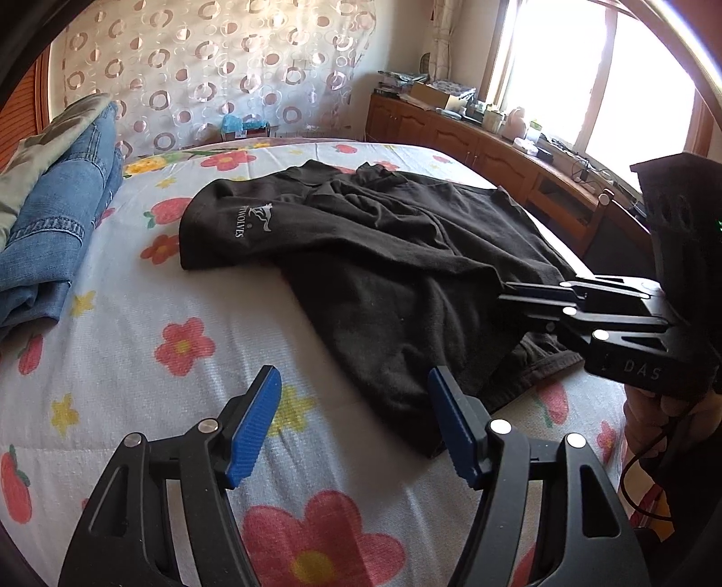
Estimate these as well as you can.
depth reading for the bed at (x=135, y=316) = 12.8 centimeters
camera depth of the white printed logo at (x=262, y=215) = 16.9 centimeters
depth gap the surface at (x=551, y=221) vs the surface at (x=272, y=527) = 93.4 centimeters
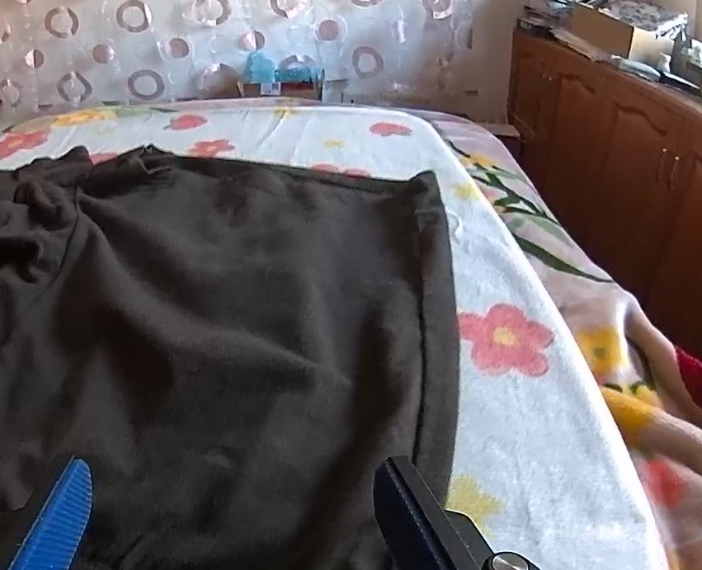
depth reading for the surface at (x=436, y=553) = 8.2 centimeters
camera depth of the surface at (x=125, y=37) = 199.4 centimeters
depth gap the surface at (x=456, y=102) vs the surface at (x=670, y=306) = 96.2 centimeters
